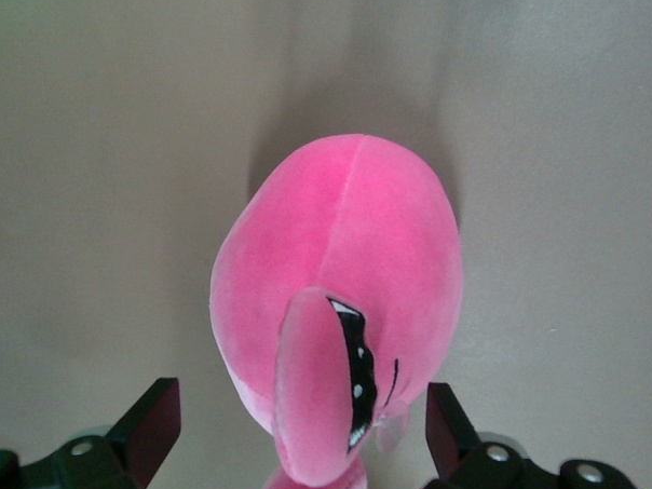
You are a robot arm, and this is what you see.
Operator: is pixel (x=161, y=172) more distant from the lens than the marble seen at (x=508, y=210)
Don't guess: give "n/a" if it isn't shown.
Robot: n/a
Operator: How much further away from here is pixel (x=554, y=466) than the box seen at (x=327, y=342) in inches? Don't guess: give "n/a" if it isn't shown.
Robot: n/a
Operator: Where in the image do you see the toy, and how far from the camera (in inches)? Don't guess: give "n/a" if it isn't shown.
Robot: (x=349, y=267), 6.6 inches
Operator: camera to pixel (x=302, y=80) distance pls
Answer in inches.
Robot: 10.7 inches
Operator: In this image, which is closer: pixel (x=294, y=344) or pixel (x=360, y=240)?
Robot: Pixel (x=294, y=344)
